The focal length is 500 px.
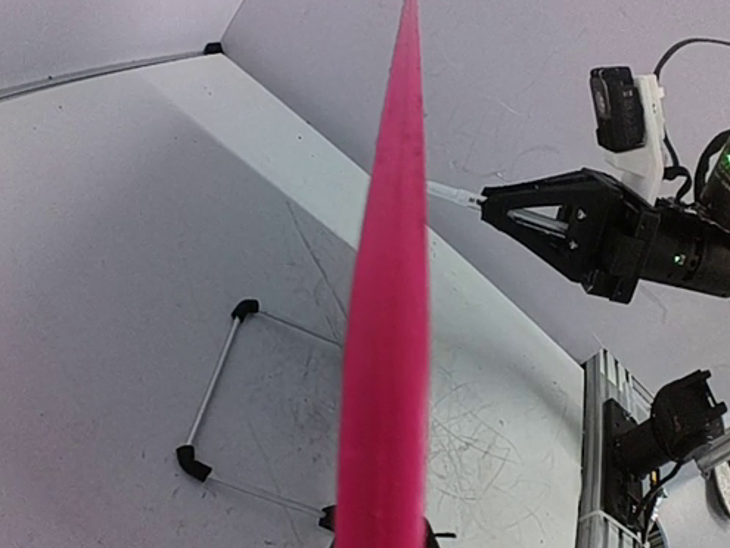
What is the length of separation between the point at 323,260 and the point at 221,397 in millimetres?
201

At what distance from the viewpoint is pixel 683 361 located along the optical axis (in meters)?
0.650

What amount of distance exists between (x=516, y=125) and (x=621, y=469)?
451 mm

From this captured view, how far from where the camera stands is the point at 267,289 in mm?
426

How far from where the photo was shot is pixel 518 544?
0.389 m

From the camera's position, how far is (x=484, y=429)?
46.7 cm

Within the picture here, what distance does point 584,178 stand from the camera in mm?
312

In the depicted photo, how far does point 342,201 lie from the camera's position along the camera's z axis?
0.591m

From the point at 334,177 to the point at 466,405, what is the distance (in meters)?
0.315

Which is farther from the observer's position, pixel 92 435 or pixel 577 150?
pixel 577 150

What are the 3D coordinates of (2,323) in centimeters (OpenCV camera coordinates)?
(-23.2, 3.1, 26.3)

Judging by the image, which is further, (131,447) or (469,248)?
(469,248)

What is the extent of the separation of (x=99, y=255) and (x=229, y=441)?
0.168m

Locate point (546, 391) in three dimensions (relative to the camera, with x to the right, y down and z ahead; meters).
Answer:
(0.224, 0.145, 0.582)

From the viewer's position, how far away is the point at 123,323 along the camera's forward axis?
321mm

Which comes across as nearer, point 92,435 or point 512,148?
point 92,435

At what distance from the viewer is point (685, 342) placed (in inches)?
25.13
